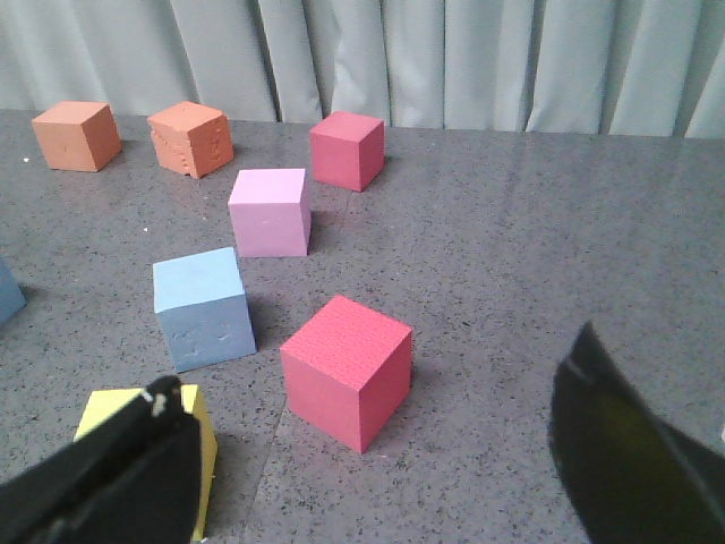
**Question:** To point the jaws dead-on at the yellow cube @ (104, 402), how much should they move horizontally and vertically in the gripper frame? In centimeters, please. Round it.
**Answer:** Left 15 centimeters and down 11 centimeters

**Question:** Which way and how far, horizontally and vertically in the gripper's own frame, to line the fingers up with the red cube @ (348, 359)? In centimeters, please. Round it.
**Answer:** Left 1 centimeter and down 10 centimeters

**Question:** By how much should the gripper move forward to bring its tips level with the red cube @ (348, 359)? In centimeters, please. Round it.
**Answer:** 19 centimeters

